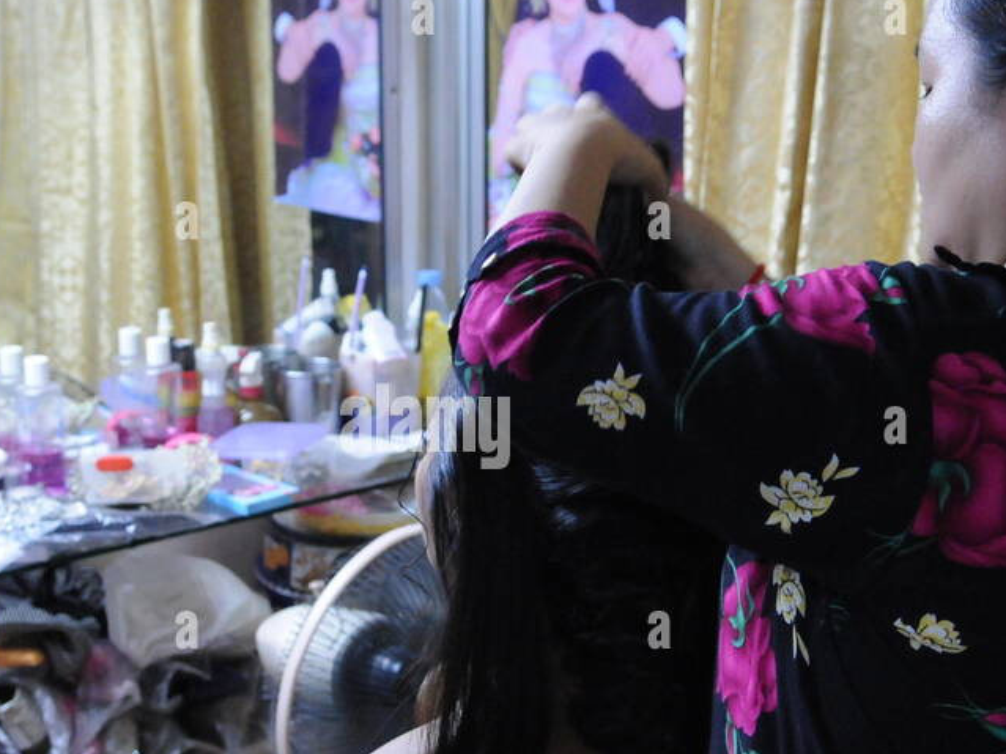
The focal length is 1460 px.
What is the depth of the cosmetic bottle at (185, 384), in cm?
206.6
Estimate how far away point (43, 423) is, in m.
1.916
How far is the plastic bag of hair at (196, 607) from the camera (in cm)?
201.8
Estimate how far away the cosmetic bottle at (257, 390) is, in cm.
210.9
